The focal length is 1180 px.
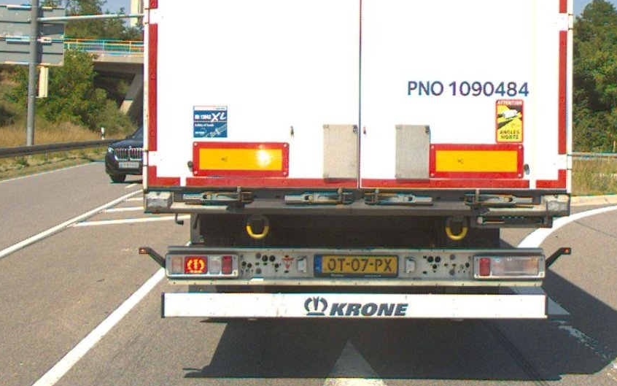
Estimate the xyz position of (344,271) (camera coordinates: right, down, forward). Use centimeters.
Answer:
(23, 47, 737)

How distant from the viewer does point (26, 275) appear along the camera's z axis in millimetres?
12252

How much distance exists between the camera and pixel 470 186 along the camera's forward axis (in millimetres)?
6965

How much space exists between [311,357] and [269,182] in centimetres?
134

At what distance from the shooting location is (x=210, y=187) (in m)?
6.99

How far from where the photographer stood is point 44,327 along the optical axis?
364 inches

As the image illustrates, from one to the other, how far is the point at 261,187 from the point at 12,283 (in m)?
5.29

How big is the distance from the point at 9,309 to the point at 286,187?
160 inches

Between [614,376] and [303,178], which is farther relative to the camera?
[614,376]

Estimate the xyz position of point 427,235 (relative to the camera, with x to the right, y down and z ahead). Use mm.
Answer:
(935, 316, 9209)

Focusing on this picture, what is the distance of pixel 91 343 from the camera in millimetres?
8563

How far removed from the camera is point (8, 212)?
68.3 ft

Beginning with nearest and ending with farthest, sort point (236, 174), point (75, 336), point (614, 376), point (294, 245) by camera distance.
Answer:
point (236, 174), point (614, 376), point (75, 336), point (294, 245)

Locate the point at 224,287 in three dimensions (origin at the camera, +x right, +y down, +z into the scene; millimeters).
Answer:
(-657, 705, 9331)

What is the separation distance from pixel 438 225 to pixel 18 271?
5472mm

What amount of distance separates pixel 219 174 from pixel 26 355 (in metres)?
2.11

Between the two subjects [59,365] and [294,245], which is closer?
[59,365]

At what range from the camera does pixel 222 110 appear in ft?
24.2

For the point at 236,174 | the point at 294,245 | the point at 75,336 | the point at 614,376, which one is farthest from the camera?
the point at 294,245

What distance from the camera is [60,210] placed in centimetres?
2137

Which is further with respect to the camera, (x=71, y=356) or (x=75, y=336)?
(x=75, y=336)

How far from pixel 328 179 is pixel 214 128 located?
874mm

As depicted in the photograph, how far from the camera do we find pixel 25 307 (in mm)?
10092
